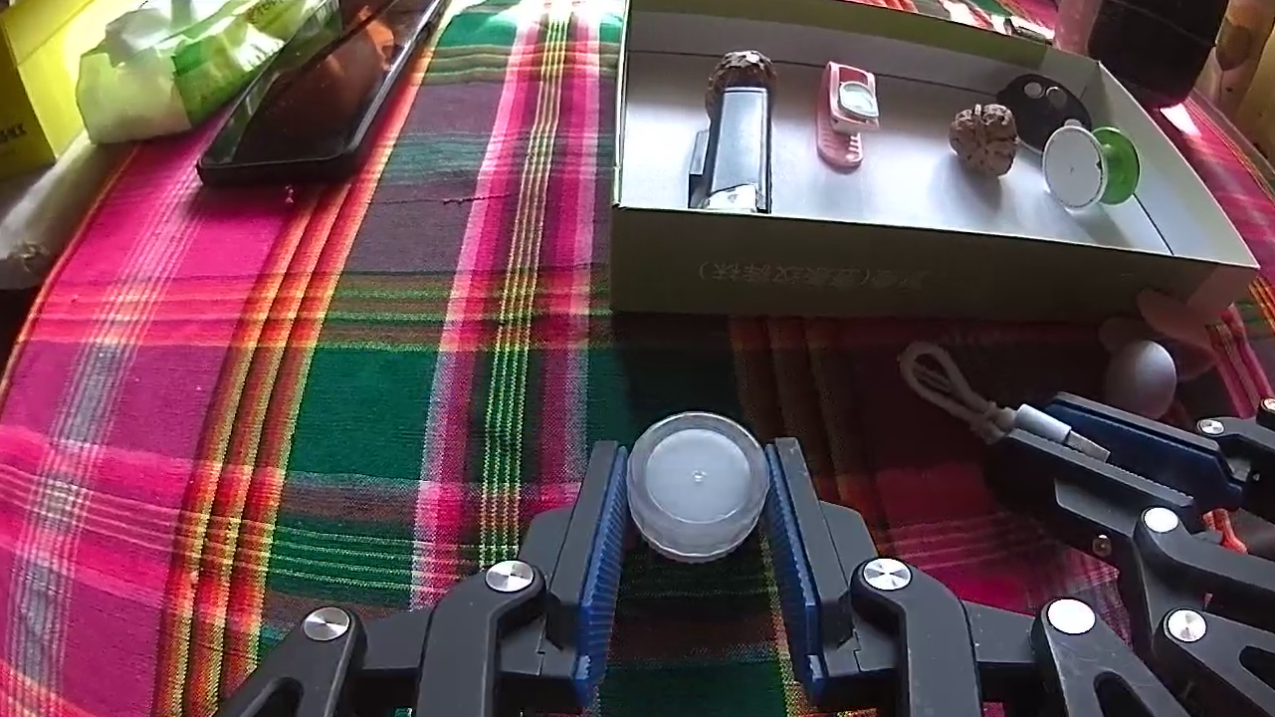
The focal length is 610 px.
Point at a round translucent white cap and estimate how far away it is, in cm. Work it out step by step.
Position in the image: (698, 497)
Edge pixels: (698, 413), (698, 563)
Apparent size = 563 - 413 = 150 px
Physical size ≈ 2.9 cm
Distance from the camera = focal length × physical size / apparent size = 610 × 2.9 / 150 = 11.8 cm
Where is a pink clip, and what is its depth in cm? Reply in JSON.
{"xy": [850, 114], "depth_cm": 19.7}
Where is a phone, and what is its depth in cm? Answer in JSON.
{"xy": [327, 84], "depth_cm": 20.5}
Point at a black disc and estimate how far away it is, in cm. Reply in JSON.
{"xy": [1044, 102], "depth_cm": 23.6}
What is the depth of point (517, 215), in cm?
18.1
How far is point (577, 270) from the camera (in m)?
0.168
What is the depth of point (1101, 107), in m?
0.252
